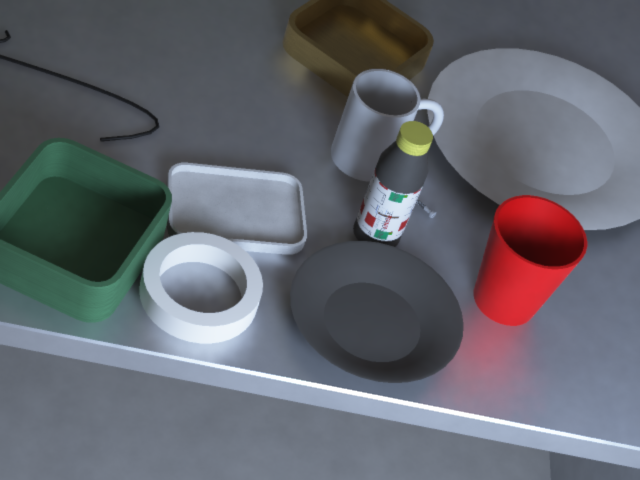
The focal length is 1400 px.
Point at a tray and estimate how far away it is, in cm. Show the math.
Location: (238, 206)
Endpoints: (172, 202), (304, 215)
Size in the image = √((304 − 172)² + (215 − 202)²) = 133 px
True size ≈ 12.3 cm
Distance = focal length × true size ÷ size in the image = 1400 × 12.3 ÷ 133 = 129.5 cm
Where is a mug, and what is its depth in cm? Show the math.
Location: (373, 127)
Endpoints: (344, 171), (412, 84)
Size in the image = √((412 − 344)² + (171 − 84)²) = 110 px
True size ≈ 10.7 cm
Distance = focal length × true size ÷ size in the image = 1400 × 10.7 ÷ 110 = 136.2 cm
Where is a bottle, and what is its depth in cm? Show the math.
Location: (395, 186)
Endpoints: (373, 175), (419, 193)
Size in the image = √((419 − 373)² + (193 − 175)²) = 49 px
True size ≈ 4.5 cm
Distance = focal length × true size ÷ size in the image = 1400 × 4.5 ÷ 49 = 128.6 cm
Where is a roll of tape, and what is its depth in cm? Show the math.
Location: (192, 320)
Endpoints: (143, 268), (257, 306)
Size in the image = √((257 − 143)² + (306 − 268)²) = 120 px
True size ≈ 10.3 cm
Distance = focal length × true size ÷ size in the image = 1400 × 10.3 ÷ 120 = 120.2 cm
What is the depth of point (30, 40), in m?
1.378
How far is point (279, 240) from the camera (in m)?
1.278
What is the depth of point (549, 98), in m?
1.504
